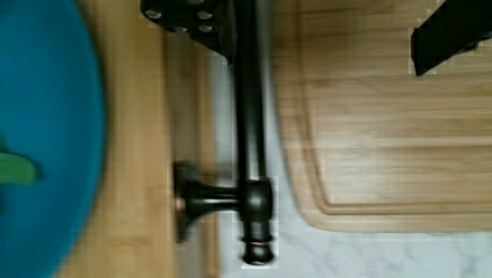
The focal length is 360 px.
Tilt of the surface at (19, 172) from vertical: 55 degrees
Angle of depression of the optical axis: 83 degrees
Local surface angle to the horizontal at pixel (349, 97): 3 degrees
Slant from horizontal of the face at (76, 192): 30 degrees
